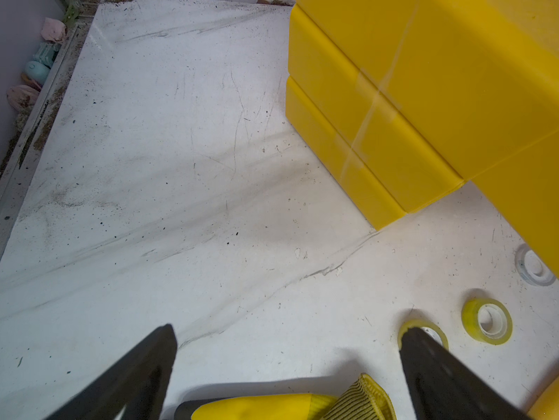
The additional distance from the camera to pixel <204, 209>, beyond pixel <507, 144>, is 19 cm.
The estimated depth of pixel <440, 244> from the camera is 30 cm.
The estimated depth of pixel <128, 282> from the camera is 28 cm.
